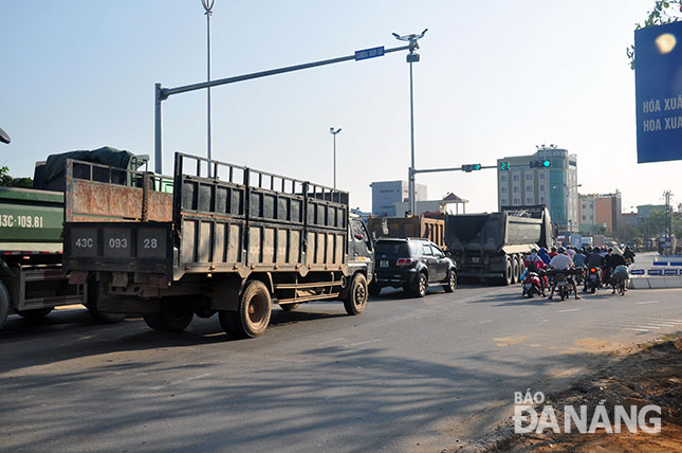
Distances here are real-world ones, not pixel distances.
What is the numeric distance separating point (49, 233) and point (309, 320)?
17.5 feet

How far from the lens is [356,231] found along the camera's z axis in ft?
48.5

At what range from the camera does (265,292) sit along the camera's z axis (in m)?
10.5

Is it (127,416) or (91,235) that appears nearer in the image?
(127,416)

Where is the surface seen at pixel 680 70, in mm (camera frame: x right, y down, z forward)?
(4488, -2062, 8148)

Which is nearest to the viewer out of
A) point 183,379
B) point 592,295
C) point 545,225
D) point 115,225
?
point 183,379

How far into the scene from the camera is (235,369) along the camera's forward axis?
25.4 ft

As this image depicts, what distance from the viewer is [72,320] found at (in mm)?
13023

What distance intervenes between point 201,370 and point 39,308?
484cm

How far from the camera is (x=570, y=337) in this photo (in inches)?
420

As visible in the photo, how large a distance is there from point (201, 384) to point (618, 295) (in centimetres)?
1656

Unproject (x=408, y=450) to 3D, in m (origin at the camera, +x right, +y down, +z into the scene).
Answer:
(0.54, 1.77, 4.88)

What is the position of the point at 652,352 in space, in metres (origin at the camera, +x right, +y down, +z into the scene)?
(4.52, 1.83, 8.93)

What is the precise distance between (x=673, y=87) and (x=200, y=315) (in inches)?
322

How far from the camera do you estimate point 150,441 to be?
16.3ft

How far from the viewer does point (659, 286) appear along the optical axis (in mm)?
23312

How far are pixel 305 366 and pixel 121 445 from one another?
3.37 m

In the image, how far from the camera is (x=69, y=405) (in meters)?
6.04

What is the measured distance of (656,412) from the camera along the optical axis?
582cm

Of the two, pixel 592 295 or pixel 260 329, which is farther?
pixel 592 295

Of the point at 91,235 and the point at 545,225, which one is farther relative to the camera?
the point at 545,225

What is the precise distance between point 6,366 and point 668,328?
36.6 ft

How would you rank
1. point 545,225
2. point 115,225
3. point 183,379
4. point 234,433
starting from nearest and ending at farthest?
point 234,433, point 183,379, point 115,225, point 545,225
